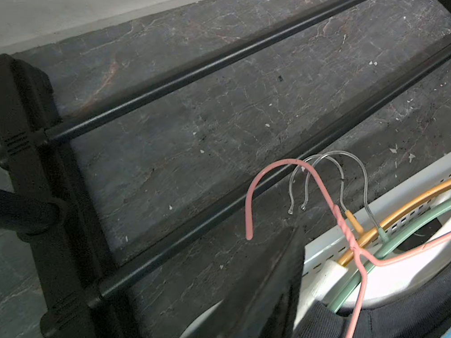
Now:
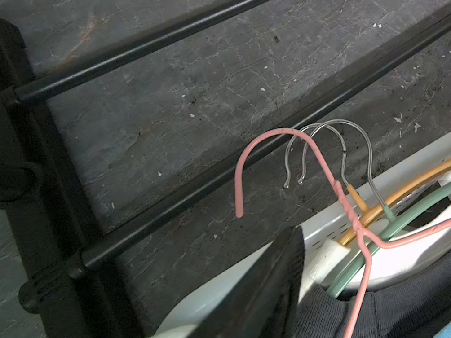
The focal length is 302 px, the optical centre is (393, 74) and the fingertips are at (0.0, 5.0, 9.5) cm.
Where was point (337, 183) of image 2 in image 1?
[336, 208]
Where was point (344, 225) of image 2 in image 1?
[343, 248]
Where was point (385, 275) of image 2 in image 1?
[381, 295]
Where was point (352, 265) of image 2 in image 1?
[349, 283]
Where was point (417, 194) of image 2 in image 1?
[410, 217]
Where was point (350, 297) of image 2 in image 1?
[348, 313]
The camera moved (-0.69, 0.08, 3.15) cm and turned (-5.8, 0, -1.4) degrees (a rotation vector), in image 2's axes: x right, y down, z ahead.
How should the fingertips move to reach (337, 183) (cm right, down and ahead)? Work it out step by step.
In image 1: (336, 208)
Lens distortion: small, but non-square pixels can throw off triangulation
Depth ≈ 20.1 cm
Right of the camera ≈ -3.7 cm
Down from the camera ≈ 6.8 cm
From the fingertips = (right, down, depth) - fingertips = (-3.7, 6.8, 20.1) - (0.0, 5.0, 9.5) = (-3.7, 1.8, 10.6) cm
Between the fingers? no
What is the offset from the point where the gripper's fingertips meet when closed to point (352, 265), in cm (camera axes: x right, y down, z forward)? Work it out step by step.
In image 1: (349, 283)
Lens distortion: small, but non-square pixels can throw off triangulation
Depth ≈ 18.1 cm
Right of the camera ≈ -2.4 cm
Down from the camera ≈ 10.7 cm
From the fingertips = (right, down, depth) - fingertips = (-2.4, 10.7, 18.1) - (0.0, 5.0, 9.5) = (-2.4, 5.7, 8.6) cm
Between the fingers? no
